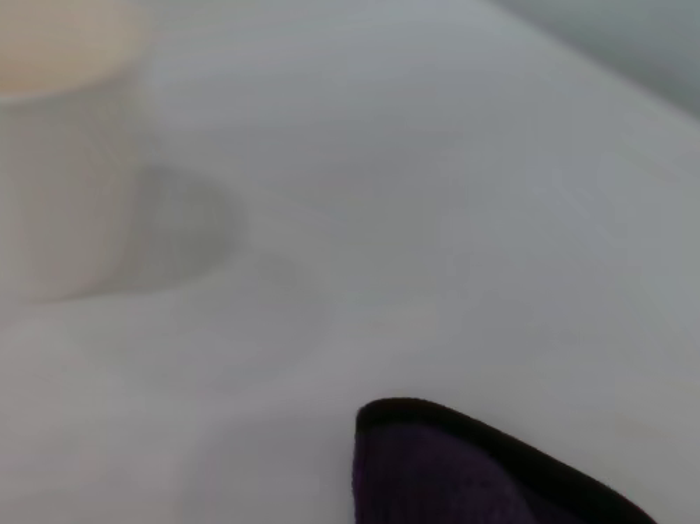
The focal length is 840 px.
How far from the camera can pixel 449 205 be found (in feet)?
1.11

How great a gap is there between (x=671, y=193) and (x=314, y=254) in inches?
6.03

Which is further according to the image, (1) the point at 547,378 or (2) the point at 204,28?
(2) the point at 204,28

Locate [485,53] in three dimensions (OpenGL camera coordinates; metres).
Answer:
(0.068, 0.105, -0.424)

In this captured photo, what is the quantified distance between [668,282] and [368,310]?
4.45 inches

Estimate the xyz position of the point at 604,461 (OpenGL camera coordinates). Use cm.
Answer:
(7.6, -6.0, -25.5)

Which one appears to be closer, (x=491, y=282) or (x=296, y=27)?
(x=491, y=282)

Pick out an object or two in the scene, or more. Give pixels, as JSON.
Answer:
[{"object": "rag", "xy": [487, 512]}]

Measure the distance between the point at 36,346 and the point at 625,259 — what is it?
213mm

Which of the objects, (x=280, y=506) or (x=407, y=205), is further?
(x=407, y=205)

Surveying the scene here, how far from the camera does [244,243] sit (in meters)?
0.32

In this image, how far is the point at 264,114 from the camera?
378 millimetres

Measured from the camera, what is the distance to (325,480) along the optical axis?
24.8 centimetres

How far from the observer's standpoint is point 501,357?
0.929 feet

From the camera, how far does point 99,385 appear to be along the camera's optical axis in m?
0.27

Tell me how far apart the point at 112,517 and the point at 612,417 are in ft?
0.50

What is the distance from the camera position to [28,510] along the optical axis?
23.8 cm

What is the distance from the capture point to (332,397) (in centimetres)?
26.9
